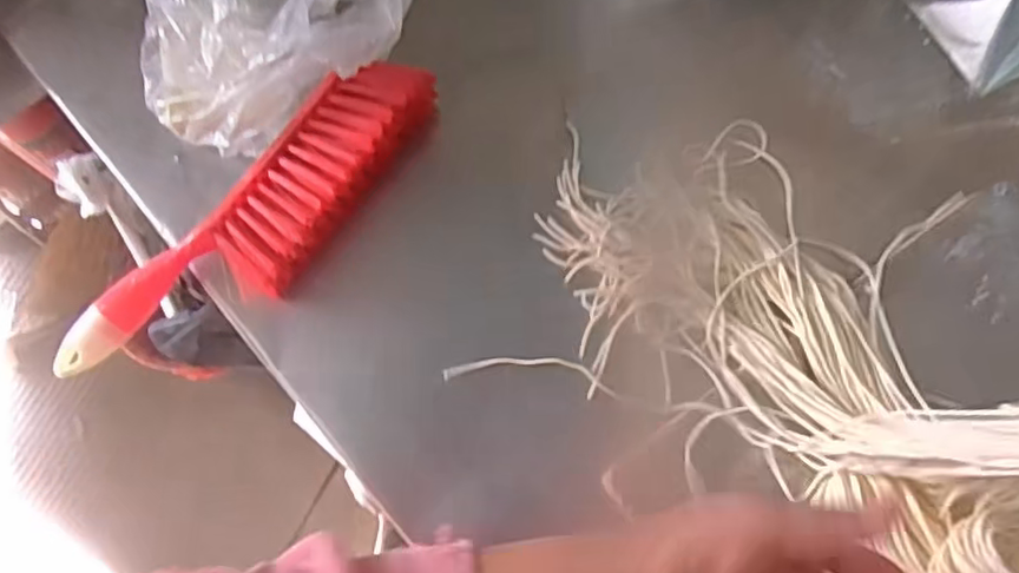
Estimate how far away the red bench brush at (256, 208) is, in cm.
49.2
